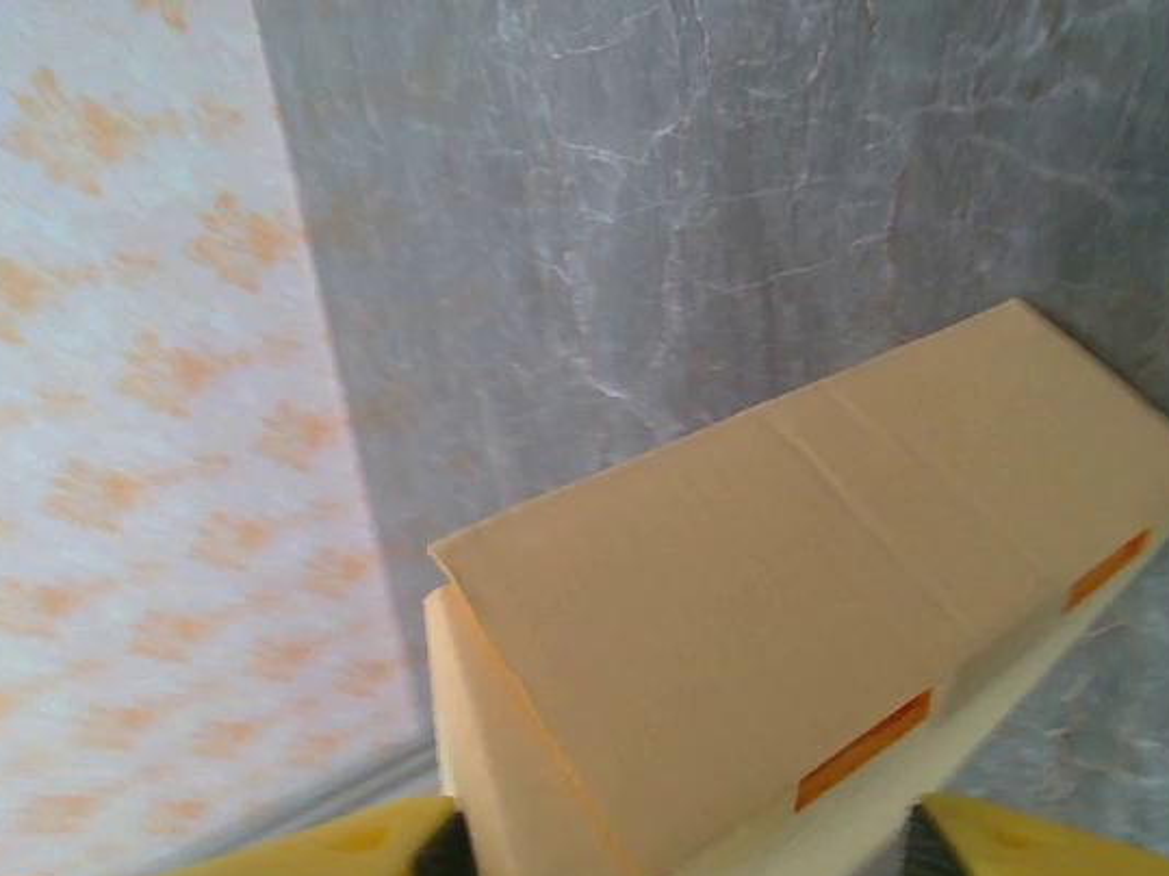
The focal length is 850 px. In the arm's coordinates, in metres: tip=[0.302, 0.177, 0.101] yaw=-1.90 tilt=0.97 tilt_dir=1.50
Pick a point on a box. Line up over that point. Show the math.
Box: at (690, 649)
Spot straight below the gripper: (849, 729)
Error right in the picture ≈ -0.008 m
Error up in the picture ≈ 0.020 m
Picture right, in the arm's axes = (cos(yaw), sin(yaw)) = (cos(-1.90), sin(-1.90)) = (-0.323, -0.946)
Picture up, in the arm's axes = (-sin(yaw), cos(yaw)) = (0.946, -0.323)
Move = error right * picture right + error up * picture up = -0.008 * (-0.323, -0.946) + 0.020 * (0.946, -0.323) = (0.022, 0.001) m
New position = tip + move = (0.302, 0.177) + (0.022, 0.001) = (0.324, 0.178) m
Distance to move = sqrt(0.022^2 + 0.001^2) = 0.022 m
Lined up already (within 0.02 m)? 0.022 >= 0.02, so no
